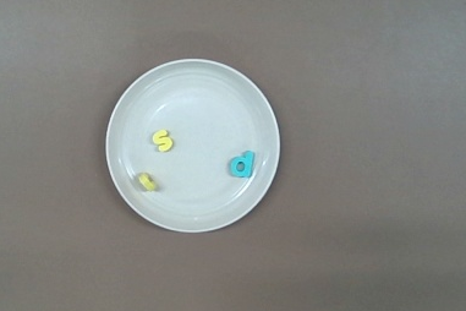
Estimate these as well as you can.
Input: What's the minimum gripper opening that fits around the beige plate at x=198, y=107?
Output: 20.1 centimetres.
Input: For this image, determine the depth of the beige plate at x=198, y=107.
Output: 55.4 centimetres.
